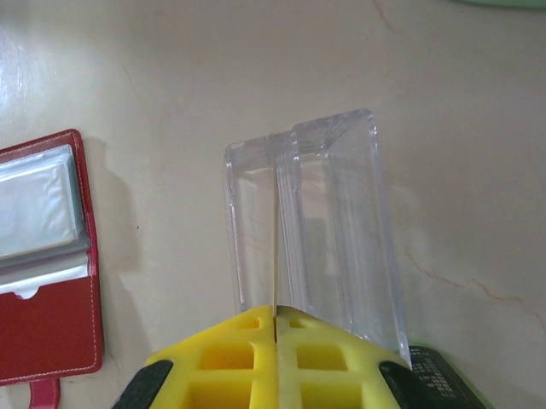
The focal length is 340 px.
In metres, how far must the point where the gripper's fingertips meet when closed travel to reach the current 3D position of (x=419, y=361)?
0.090

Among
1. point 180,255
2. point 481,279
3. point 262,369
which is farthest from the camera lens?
point 180,255

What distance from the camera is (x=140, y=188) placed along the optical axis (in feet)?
0.708

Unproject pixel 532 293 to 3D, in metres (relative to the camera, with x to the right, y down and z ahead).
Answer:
(0.130, 0.044, 0.166)

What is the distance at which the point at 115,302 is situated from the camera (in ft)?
0.698

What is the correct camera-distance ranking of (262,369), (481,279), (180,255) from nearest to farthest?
(262,369)
(481,279)
(180,255)

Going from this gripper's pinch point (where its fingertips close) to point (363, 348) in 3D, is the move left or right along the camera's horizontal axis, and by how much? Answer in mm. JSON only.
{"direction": "right", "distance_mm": 17}

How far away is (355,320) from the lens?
0.178m

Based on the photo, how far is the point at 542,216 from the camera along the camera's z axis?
0.168m

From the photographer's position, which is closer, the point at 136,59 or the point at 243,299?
the point at 243,299

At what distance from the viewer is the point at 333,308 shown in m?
0.181

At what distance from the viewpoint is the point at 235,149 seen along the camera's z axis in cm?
20.5

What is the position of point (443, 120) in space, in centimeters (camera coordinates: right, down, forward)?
(9.4, -4.6, 18.1)

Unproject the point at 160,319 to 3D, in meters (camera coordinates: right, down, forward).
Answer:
(-0.068, 0.071, 0.205)

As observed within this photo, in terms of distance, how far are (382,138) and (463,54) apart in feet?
0.205

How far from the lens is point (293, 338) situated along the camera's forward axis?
72 mm

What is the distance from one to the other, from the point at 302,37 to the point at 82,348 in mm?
233

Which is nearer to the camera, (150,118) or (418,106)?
(418,106)

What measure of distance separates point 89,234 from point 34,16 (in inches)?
6.73

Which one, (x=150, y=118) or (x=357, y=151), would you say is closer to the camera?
(x=357, y=151)

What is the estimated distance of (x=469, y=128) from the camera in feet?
0.584

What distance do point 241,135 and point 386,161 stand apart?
0.281 feet

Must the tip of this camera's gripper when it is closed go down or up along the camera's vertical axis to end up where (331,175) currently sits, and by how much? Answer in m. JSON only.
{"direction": "up", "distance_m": 0.050}

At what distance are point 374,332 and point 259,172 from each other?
0.108 m

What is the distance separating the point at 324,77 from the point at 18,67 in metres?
0.225

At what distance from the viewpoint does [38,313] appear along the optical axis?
21.6 cm

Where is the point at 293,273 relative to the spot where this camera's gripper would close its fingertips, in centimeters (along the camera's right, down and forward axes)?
(1.1, 0.4, 9.2)
